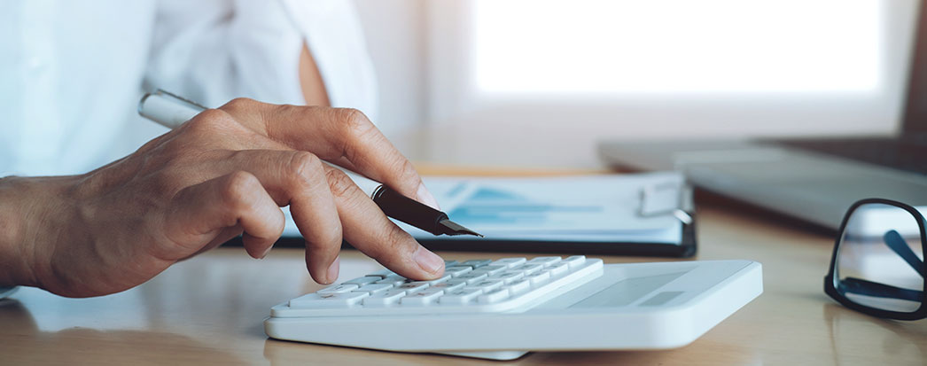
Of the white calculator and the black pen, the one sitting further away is the black pen.
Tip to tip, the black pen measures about 14.5 centimeters.
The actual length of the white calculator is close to 16.9 centimeters.
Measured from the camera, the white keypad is 44.4 centimeters away.
